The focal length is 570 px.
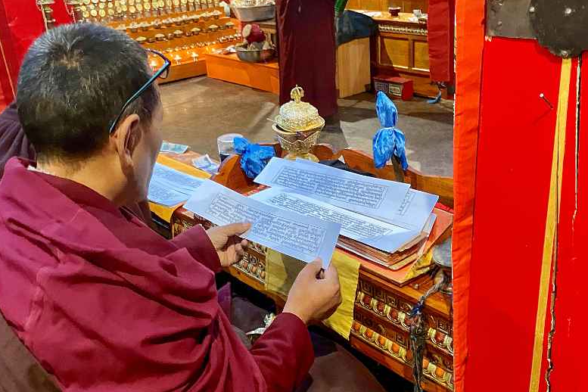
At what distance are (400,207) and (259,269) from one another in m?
0.40

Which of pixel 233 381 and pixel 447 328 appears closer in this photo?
pixel 233 381

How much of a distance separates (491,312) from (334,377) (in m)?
0.40

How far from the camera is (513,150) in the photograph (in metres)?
0.89

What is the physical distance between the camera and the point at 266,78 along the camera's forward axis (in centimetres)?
554

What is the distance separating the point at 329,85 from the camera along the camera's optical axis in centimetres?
420

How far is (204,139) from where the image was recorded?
4.30 metres

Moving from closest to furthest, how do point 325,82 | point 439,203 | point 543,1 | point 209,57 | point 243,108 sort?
point 543,1
point 439,203
point 325,82
point 243,108
point 209,57

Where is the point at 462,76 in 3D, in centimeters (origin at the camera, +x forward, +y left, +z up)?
(92, -27, 19)

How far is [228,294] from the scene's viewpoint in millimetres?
1522

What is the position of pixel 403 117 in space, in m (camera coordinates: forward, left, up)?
(4.44, -0.85, 0.61)

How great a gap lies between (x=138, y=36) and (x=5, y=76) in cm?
331

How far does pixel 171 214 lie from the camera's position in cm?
176

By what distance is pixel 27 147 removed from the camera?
1.39m

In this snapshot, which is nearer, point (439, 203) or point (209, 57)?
point (439, 203)

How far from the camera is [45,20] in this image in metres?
2.92

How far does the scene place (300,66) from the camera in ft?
13.1

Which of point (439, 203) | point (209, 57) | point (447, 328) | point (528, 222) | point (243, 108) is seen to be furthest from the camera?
point (209, 57)

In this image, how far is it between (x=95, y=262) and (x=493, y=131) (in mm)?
634

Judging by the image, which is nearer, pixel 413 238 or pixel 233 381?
pixel 233 381

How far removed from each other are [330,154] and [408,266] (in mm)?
679

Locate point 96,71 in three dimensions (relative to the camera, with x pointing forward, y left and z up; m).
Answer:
(0.86, 0.30, 0.19)

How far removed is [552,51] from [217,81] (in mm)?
5566
